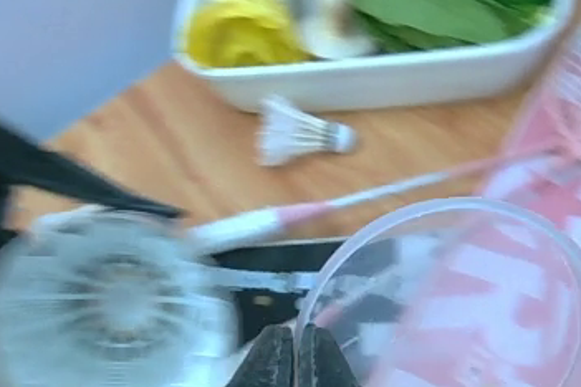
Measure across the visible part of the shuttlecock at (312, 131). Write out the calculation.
Physical size ≈ 8.5 cm
Opposite edges: (259, 131), (353, 131)
Apparent size = 353 − 259 = 94 px
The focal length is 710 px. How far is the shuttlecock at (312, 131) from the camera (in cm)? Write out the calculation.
Depth = focal length × physical size / apparent size = 710 × 8.5 / 94 = 64.2 cm
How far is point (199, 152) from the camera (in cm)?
70.1
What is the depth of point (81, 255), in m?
0.20
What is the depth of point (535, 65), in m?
0.62
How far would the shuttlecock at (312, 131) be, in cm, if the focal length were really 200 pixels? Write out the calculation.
Depth = focal length × physical size / apparent size = 200 × 8.5 / 94 = 18.1 cm
